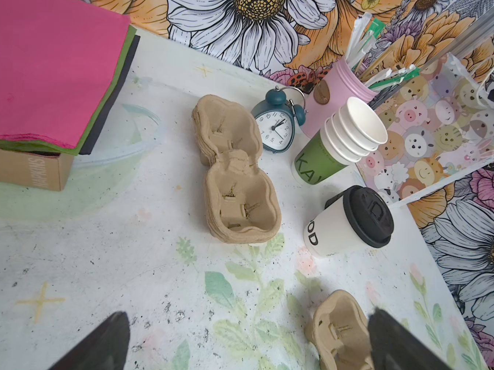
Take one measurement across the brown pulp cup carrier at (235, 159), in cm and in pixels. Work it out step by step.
True size ≈ 21.0 cm
Edge pixels: (227, 100), (247, 243)
Size in the image = √((247 - 227)² + (243 - 100)²) = 144 px
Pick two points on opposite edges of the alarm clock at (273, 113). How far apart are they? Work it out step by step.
True size ≈ 8.0 cm
Edge pixels: (257, 104), (296, 127)
Size in the image = √((296 - 257)² + (127 - 104)²) = 45 px
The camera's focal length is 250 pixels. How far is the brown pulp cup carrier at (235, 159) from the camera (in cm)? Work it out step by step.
Depth = focal length · true size / size in the image = 250 · 21.0 / 144 = 36.5 cm
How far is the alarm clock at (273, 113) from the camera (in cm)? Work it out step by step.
Depth = focal length · true size / size in the image = 250 · 8.0 / 45 = 44.4 cm
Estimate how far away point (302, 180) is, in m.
0.48
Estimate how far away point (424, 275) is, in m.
0.58
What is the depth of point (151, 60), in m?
0.43
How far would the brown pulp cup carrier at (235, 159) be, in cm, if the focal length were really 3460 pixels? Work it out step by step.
Depth = focal length · true size / size in the image = 3460 · 21.0 / 144 = 504.6 cm
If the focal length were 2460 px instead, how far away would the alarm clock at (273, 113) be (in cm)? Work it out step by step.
Depth = focal length · true size / size in the image = 2460 · 8.0 / 45 = 437.3 cm
